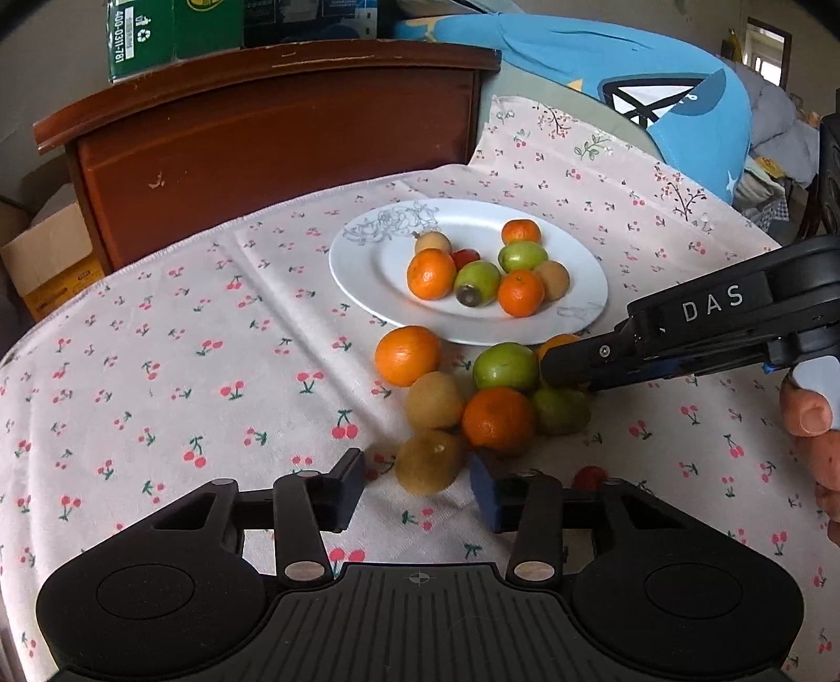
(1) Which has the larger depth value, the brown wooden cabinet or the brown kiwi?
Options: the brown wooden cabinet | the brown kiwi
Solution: the brown wooden cabinet
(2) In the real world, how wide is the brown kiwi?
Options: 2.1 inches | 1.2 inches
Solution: 1.2 inches
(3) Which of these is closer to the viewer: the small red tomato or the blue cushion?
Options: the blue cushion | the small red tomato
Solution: the small red tomato
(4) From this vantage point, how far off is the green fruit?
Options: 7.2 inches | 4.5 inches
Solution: 7.2 inches
